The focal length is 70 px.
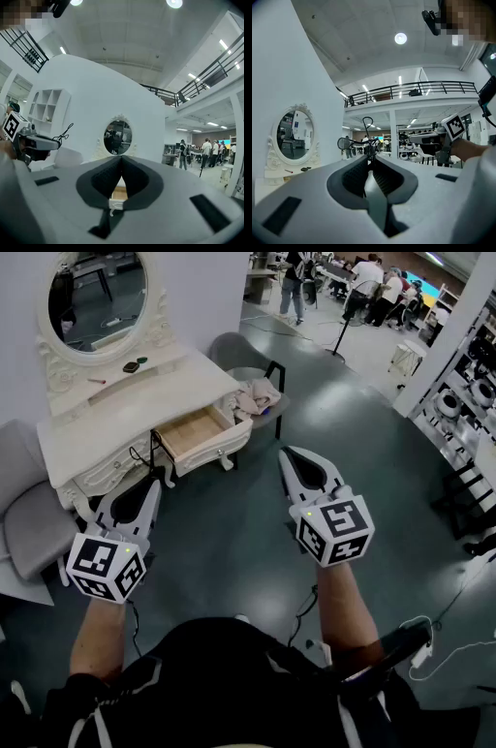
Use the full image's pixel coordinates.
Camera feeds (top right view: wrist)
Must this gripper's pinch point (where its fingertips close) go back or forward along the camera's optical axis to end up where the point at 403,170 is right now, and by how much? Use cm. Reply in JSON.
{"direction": "back", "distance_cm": 5.0}

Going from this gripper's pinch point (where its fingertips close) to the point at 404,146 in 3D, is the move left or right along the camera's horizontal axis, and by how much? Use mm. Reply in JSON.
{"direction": "right", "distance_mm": 1321}

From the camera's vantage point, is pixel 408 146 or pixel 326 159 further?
pixel 408 146

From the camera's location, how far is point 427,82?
2.83 metres

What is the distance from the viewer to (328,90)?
1.02 metres

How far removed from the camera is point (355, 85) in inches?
213.35

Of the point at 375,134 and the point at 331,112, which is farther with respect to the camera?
the point at 375,134

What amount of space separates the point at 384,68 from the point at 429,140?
4.59m

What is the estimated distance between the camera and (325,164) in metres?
0.86

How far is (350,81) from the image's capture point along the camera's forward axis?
4.39m

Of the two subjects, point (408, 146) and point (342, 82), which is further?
point (342, 82)

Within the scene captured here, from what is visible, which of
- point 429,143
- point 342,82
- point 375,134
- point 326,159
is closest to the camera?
point 429,143

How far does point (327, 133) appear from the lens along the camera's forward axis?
0.99 metres

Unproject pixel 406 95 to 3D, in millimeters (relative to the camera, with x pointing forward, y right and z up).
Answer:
(3553, 1751, 1422)

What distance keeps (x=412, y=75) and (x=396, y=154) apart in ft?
17.26

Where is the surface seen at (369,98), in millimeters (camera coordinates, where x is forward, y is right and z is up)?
(3766, -235, 1280)

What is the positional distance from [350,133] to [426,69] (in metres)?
7.20

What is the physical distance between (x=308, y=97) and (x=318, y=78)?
378 mm

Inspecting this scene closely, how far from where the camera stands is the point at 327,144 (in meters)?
0.98

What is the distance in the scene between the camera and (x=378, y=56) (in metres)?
3.31

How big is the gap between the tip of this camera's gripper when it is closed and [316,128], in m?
1.04

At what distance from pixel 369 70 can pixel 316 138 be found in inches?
178.90

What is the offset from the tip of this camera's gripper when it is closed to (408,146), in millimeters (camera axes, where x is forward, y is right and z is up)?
(2548, 1400, -940)

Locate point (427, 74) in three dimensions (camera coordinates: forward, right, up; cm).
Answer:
(296.9, 291.8, 250.3)

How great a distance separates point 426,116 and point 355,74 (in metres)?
5.26

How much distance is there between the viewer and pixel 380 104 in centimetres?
310.5

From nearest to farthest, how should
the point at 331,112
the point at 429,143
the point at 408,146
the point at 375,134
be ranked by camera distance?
the point at 429,143 < the point at 331,112 < the point at 408,146 < the point at 375,134
